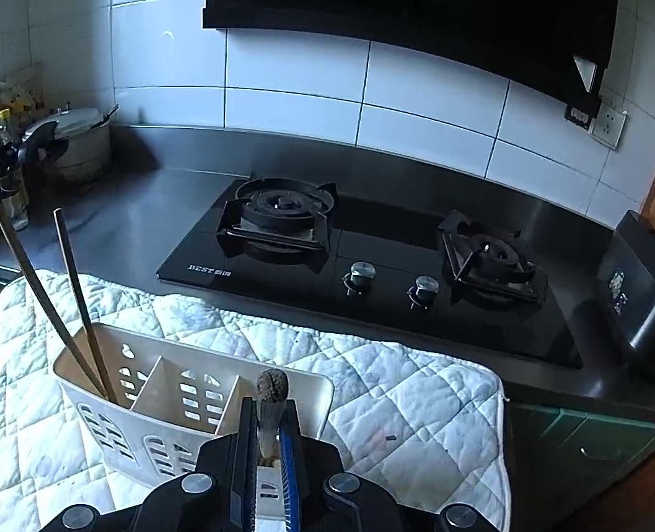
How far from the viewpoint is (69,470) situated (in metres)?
0.262

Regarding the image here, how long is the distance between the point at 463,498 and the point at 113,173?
3.354 feet

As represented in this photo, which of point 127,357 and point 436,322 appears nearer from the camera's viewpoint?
point 127,357

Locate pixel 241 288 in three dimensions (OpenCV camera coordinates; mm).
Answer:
(-129, 33, 565)

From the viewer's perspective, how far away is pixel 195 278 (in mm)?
564

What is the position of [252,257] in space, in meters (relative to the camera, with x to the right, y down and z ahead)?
(-0.125, -0.014, 0.635)

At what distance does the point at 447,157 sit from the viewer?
0.868m

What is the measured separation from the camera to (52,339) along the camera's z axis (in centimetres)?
38.8

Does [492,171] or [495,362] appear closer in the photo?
[495,362]

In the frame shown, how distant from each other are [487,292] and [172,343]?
1.916ft

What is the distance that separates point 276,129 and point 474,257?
0.544 m

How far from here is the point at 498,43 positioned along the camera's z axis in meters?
0.645

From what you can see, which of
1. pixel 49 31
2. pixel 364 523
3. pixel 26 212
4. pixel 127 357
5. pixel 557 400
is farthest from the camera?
pixel 49 31

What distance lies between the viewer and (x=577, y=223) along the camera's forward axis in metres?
0.859

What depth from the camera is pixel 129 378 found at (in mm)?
270

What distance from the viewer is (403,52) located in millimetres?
748

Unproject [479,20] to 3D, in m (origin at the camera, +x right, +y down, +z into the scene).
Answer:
(0.336, -0.512, 0.627)

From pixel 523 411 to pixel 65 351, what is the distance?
24.17 inches

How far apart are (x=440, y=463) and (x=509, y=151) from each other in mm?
755

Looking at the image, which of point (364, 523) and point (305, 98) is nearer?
point (364, 523)

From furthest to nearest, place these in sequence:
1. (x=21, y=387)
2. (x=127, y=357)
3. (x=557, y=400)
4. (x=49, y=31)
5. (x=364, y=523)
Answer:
1. (x=49, y=31)
2. (x=557, y=400)
3. (x=21, y=387)
4. (x=127, y=357)
5. (x=364, y=523)

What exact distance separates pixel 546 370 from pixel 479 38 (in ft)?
2.101

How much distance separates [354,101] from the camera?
2.720 ft
